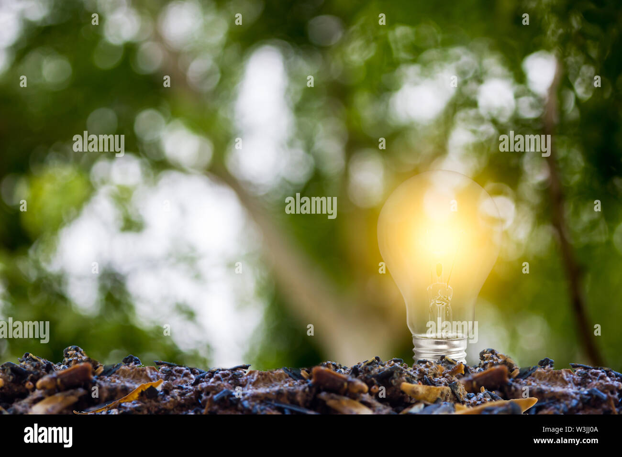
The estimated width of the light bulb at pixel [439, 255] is 6.3 centimeters.
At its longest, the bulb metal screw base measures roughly 2.5 centimeters.
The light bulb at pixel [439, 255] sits 46.4 centimeters from the camera.
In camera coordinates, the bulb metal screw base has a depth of 40.1 centimeters.
